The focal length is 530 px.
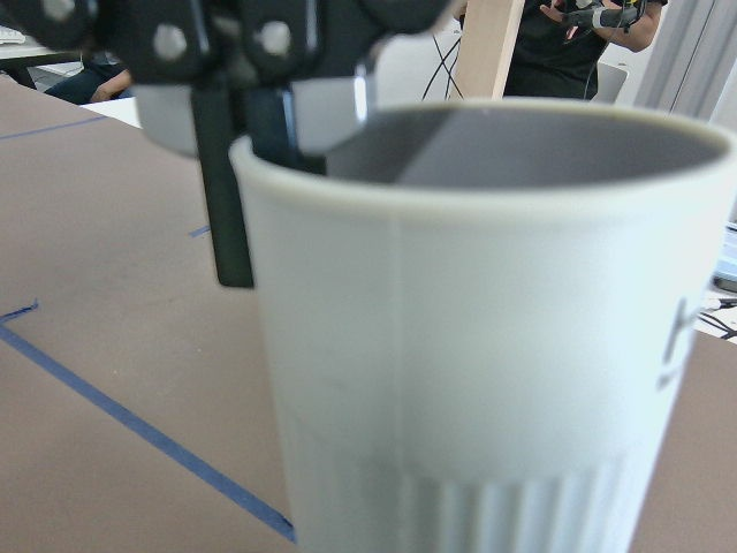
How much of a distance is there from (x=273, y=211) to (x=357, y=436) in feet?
0.166

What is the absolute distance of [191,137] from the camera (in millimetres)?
114

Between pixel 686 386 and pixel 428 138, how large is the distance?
40.9cm

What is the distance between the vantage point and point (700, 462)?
38.4 cm

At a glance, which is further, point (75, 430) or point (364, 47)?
point (75, 430)

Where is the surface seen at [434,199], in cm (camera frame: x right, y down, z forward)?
(1.1, -1.2, 8.8)

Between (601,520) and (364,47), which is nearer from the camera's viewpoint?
(364,47)

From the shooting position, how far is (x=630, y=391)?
4.33 inches

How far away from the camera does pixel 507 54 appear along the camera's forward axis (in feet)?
3.706

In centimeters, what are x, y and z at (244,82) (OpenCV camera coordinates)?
(-2.4, -3.7, 10.4)

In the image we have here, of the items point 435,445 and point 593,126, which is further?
point 593,126

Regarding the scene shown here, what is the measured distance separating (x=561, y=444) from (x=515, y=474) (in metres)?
0.011

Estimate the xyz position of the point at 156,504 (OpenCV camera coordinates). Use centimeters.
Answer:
(-12.5, 13.4, 30.9)

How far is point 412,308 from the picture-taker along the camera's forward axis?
0.314 feet

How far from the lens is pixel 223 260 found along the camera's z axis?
0.127 metres

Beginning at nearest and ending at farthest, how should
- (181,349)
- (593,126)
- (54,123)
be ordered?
1. (593,126)
2. (181,349)
3. (54,123)

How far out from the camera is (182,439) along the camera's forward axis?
351mm

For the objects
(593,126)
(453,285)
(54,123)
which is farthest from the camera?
(54,123)

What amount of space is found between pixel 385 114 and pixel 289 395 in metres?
0.087

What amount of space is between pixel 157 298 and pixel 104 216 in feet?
0.616

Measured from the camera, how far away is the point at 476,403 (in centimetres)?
10.3

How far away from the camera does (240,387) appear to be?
39.7 cm

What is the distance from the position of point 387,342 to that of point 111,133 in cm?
87.8
